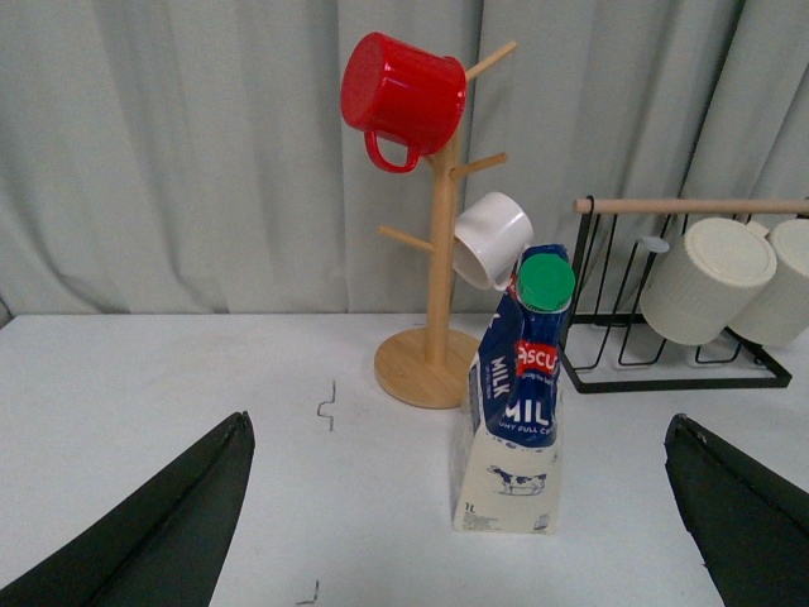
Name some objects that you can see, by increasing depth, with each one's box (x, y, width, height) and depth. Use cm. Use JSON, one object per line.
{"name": "milk carton", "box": [450, 245, 125, 289], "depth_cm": 30.2}
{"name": "red mug", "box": [341, 33, 125, 140], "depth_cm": 32.9}
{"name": "white mug", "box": [640, 218, 137, 127], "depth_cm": 41.0}
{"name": "white mug", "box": [453, 192, 80, 99], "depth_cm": 45.0}
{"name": "white mug", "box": [729, 219, 80, 126], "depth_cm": 45.2}
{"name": "wooden mug tree", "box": [374, 42, 143, 366], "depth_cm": 51.0}
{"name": "black wire dish rack", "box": [561, 197, 248, 196], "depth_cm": 57.3}

